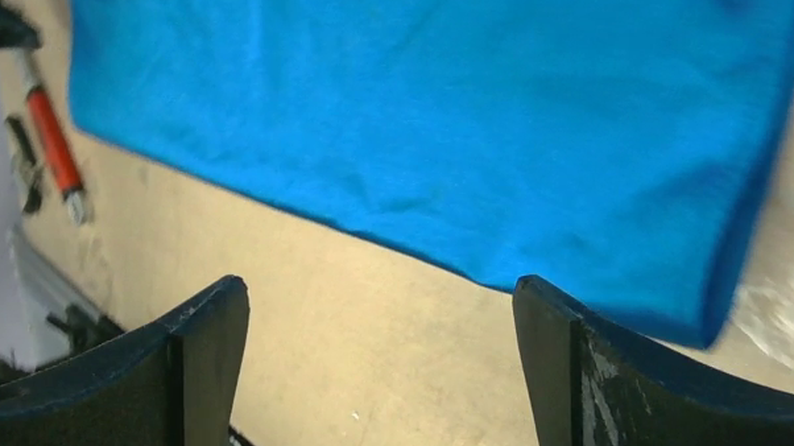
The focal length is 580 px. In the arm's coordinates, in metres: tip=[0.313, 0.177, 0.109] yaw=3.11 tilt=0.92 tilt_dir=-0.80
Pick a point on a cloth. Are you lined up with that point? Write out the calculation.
Cloth: pixel (486, 78)
Where the gripper would land if it went straight down: (556, 212)
Error right in the picture ≈ -0.034 m
Error up in the picture ≈ 0.048 m
Picture right, in the arm's axes = (cos(yaw), sin(yaw)) = (cos(3.11), sin(3.11)) = (-1.000, 0.032)
Picture up, in the arm's axes = (-sin(yaw), cos(yaw)) = (-0.032, -1.000)
Move = error right * picture right + error up * picture up = -0.034 * (-1.000, 0.032) + 0.048 * (-0.032, -1.000) = (0.032, -0.049) m
Goal = tip + move = (0.313, 0.177) + (0.032, -0.049) = (0.345, 0.128) m
Distance to move = sqrt(0.032^2 + (-0.049)^2) = 0.059 m
Lined up (within 0.02 m)? 0.059 >= 0.02, so no
